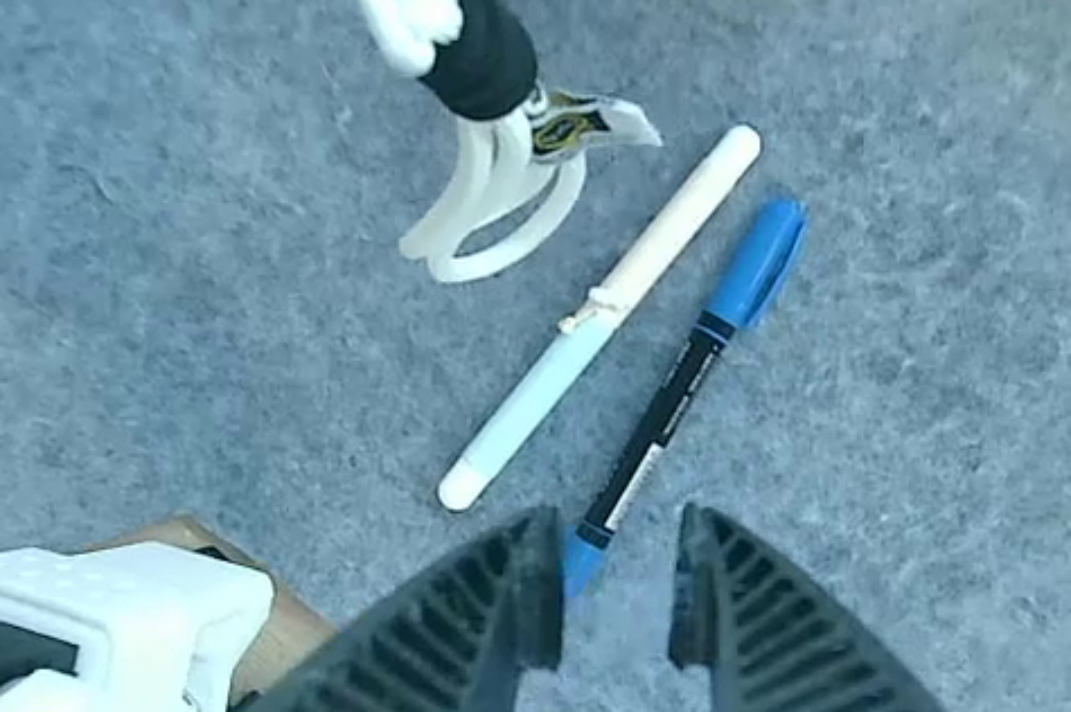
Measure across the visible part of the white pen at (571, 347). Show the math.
Real size ≈ 14.4 cm
Opposite edges: (442, 504), (750, 130)
Size in pixels = √((750 - 442)² + (504 - 130)²) = 484 px
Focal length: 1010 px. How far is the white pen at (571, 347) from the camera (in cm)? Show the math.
Distance = focal length · real size / size in pixels = 1010 · 14.4 / 484 = 30.0 cm
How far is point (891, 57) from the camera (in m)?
0.310
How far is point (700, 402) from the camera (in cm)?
30.5
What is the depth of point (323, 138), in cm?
32.4
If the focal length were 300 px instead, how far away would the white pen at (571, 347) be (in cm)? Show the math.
Distance = focal length · real size / size in pixels = 300 · 14.4 / 484 = 8.9 cm
